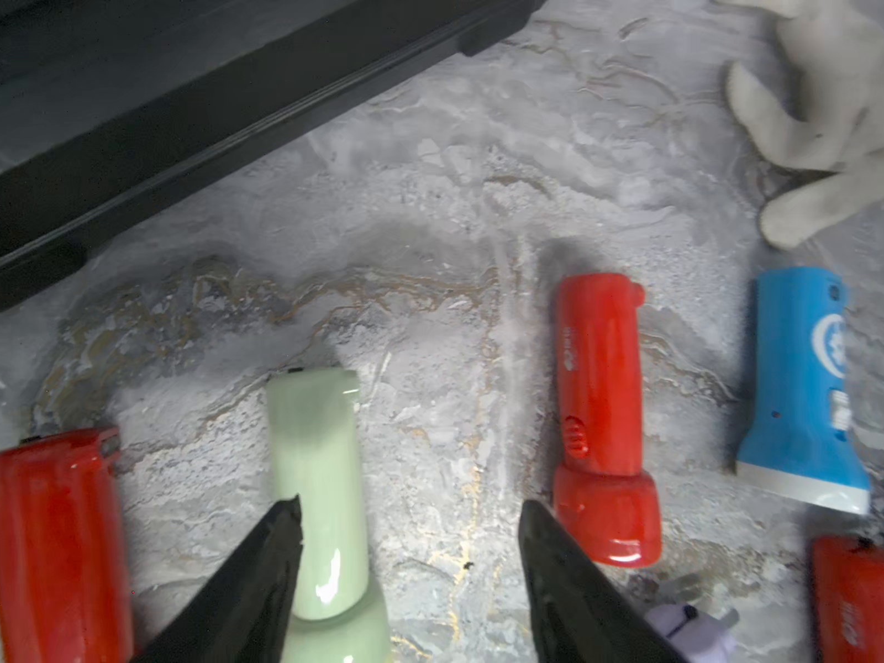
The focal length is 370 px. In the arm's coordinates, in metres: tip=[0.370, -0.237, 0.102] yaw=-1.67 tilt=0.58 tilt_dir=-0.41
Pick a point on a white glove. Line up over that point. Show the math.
White glove: at (846, 90)
Where the gripper would land: (375, 438)
Error right in the picture ≈ 0.259 m
Error up in the picture ≈ 0.172 m
Picture right, in the arm's axes = (cos(yaw), sin(yaw)) = (cos(-1.67), sin(-1.67)) = (-0.099, -0.995)
Picture up, in the arm's axes = (-sin(yaw), cos(yaw)) = (0.995, -0.099)
Move = error right * picture right + error up * picture up = 0.259 * (-0.099, -0.995) + 0.172 * (0.995, -0.099) = (0.145, -0.275) m
Goal = tip + move = (0.370, -0.237) + (0.145, -0.275) = (0.515, -0.512) m
Length of the move = sqrt(0.145^2 + (-0.275)^2) = 0.311 m
Lined up to begin with (within 0.02 m)? 0.311 >= 0.02, so no
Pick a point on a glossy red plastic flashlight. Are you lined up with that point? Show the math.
Glossy red plastic flashlight: at (607, 507)
Where the gripper would land: (375, 438)
Error right in the picture ≈ 0.098 m
Error up in the picture ≈ -0.024 m
Picture right, in the arm's axes = (cos(yaw), sin(yaw)) = (cos(-1.67), sin(-1.67)) = (-0.099, -0.995)
Picture up, in the arm's axes = (-sin(yaw), cos(yaw)) = (0.995, -0.099)
Move = error right * picture right + error up * picture up = 0.098 * (-0.099, -0.995) + (-0.024) * (0.995, -0.099) = (-0.034, -0.095) m
Goal = tip + move = (0.370, -0.237) + (-0.034, -0.095) = (0.336, -0.332) m
Length of the move = sqrt((-0.034)^2 + (-0.095)^2) = 0.101 m
Lined up (within 0.02 m)? 0.101 >= 0.02, so no
